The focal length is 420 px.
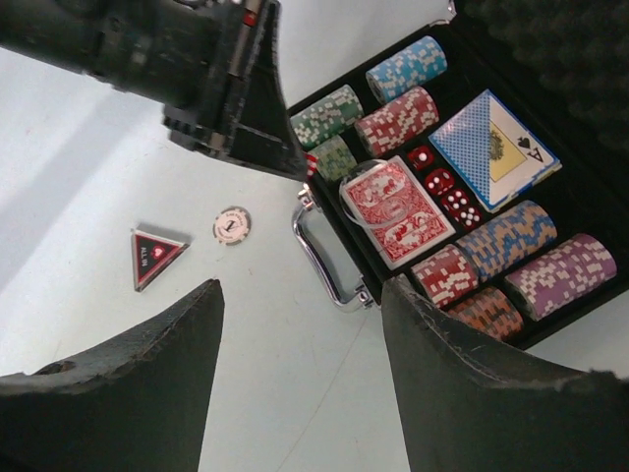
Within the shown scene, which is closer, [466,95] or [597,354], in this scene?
[597,354]

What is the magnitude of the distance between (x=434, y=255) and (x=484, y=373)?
0.285m

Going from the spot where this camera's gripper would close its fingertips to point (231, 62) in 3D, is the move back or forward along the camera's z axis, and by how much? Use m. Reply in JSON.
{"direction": "forward", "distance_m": 0.085}

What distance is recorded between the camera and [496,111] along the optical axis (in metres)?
0.369

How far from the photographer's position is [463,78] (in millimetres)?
414

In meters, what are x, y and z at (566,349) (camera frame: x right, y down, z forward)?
(0.200, 0.090, 0.339)

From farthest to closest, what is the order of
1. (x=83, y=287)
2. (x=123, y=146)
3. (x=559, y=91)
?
(x=123, y=146)
(x=83, y=287)
(x=559, y=91)

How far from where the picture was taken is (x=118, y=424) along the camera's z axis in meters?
0.067

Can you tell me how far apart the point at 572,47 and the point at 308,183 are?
23.7 cm

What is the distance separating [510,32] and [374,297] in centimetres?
26.4

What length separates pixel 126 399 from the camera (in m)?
0.070

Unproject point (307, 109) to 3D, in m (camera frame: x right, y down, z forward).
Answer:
(-0.008, -0.121, 0.407)

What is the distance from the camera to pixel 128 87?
0.753ft

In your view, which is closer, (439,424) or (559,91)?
(439,424)

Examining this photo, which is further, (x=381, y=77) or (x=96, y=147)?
(x=96, y=147)

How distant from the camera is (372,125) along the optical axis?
38.4 centimetres

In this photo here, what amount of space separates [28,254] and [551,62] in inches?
22.30

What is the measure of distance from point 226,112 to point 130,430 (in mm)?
204

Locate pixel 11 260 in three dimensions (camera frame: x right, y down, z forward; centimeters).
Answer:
(-35.4, 2.8, 47.9)

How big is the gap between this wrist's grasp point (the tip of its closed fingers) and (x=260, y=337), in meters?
0.258

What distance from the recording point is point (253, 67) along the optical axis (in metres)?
0.250

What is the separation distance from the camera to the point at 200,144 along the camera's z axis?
25.1 centimetres

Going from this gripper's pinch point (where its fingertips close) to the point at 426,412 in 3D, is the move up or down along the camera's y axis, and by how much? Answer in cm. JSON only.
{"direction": "down", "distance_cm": 2.1}

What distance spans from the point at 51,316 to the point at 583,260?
0.502m

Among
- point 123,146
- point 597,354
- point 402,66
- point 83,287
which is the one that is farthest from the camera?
point 123,146

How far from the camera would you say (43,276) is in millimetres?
462

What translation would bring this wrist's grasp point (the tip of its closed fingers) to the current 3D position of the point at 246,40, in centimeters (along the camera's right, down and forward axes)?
(-3.3, -12.8, 8.6)
